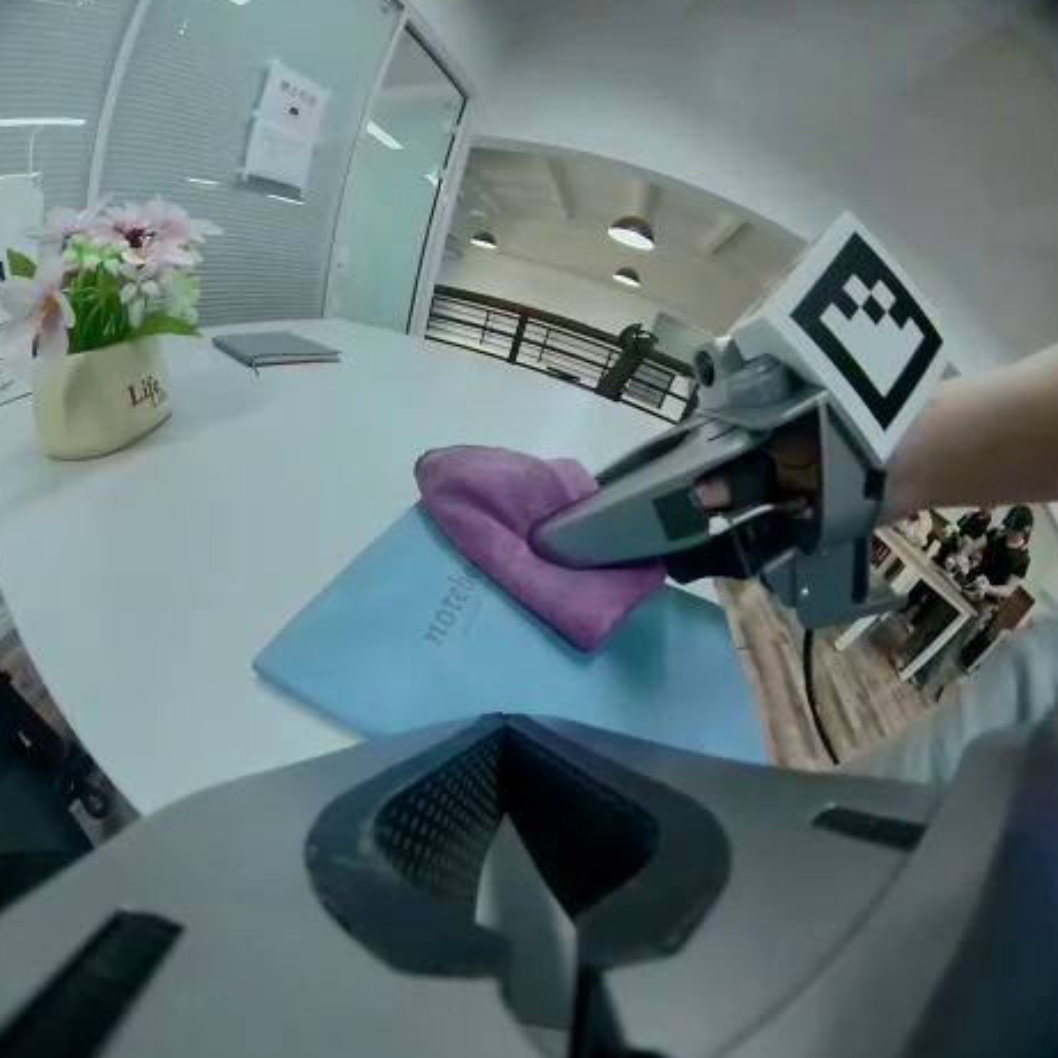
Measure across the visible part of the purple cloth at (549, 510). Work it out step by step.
Real size ≈ 7.3 cm
Edges: (485, 575), (588, 473)
Size in pixels = √((588 − 485)² + (575 − 473)²) = 145 px
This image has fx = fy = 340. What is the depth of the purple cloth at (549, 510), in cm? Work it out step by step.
Depth = focal length × real size ÷ size in pixels = 340 × 7.3 ÷ 145 = 17.1 cm
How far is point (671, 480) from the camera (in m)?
0.120
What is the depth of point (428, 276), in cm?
212.3
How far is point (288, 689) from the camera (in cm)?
10.4
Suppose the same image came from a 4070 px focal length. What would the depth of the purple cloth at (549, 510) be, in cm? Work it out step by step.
Depth = focal length × real size ÷ size in pixels = 4070 × 7.3 ÷ 145 = 204.9 cm
